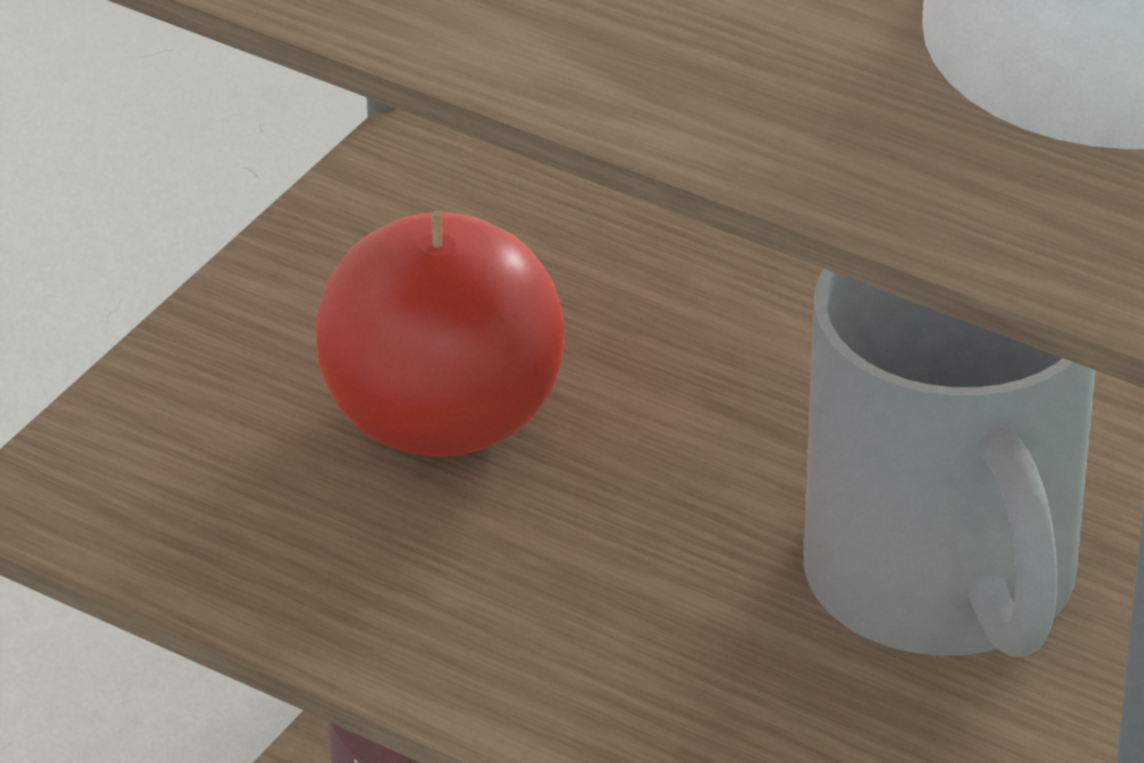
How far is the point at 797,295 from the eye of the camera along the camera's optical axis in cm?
123.2

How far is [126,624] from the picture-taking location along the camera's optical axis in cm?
113.6

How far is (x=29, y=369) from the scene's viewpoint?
5.031 ft

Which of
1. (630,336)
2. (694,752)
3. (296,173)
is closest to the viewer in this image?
(694,752)

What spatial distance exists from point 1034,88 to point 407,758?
1.137 ft

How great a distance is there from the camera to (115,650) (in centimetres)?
142.5

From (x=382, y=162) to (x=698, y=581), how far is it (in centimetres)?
19.9

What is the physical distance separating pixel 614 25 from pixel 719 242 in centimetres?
27.0

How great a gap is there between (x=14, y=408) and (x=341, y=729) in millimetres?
328

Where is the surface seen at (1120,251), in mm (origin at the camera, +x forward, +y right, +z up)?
(922, 114, 27)

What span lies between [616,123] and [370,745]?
313 millimetres

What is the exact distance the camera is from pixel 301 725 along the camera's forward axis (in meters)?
1.388

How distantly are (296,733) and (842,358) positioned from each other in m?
0.362

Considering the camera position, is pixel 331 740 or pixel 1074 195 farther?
pixel 331 740

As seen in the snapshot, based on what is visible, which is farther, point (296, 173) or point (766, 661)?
point (296, 173)

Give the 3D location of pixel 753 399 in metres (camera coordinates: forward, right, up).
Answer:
(1.197, 0.049, -0.005)

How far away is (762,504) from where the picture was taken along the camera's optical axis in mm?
1164

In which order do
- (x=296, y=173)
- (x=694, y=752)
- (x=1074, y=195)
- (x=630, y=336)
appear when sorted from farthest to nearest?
(x=296, y=173) > (x=630, y=336) > (x=694, y=752) > (x=1074, y=195)

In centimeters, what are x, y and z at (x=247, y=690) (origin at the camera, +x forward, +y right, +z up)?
(141.0, -10.3, -9.8)

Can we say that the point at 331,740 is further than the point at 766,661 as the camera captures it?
Yes

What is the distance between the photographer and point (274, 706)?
140.5cm

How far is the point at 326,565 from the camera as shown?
1.146 m

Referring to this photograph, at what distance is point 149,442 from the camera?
118.4 cm
